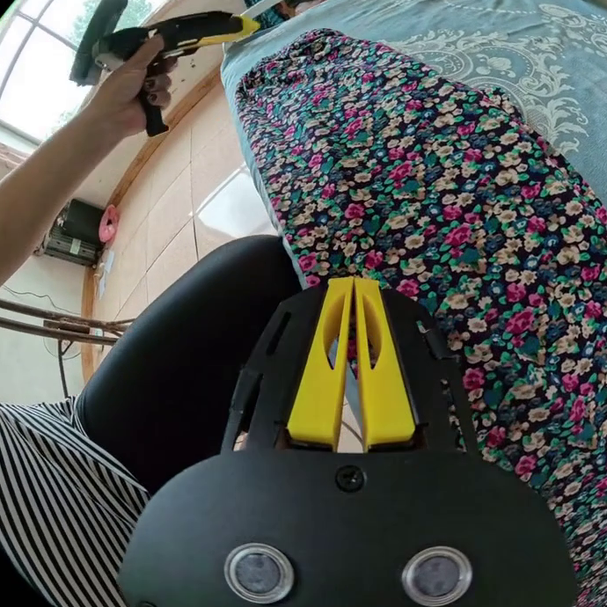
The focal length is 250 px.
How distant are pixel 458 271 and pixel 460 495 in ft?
0.680

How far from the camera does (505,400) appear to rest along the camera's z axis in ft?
0.524

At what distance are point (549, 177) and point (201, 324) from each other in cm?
41.0

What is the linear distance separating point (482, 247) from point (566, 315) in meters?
0.106

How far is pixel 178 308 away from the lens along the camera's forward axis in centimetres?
27.7

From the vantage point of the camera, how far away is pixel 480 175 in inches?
7.36

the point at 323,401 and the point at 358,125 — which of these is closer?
the point at 323,401

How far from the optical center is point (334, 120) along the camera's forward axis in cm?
28.1

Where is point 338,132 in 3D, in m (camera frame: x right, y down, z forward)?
(0.037, -0.224, 0.277)

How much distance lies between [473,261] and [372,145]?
0.601 ft

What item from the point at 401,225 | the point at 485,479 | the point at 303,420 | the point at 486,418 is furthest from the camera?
the point at 401,225

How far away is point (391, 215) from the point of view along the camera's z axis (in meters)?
0.236

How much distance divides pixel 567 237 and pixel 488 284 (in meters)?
0.102

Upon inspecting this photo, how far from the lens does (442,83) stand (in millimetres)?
197

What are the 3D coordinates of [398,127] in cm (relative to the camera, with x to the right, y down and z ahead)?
(10.5, -21.3, 23.6)

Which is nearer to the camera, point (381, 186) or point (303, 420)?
point (303, 420)

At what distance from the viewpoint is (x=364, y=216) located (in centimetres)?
24.9

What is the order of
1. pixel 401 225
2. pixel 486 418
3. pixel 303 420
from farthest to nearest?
pixel 401 225 → pixel 486 418 → pixel 303 420

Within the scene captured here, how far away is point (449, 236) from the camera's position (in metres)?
0.204

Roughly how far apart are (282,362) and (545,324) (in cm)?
22.9

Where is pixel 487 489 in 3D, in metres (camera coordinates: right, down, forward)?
(0.038, 0.043, 0.036)

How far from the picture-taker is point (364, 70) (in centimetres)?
25.5

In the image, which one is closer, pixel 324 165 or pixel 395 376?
pixel 395 376
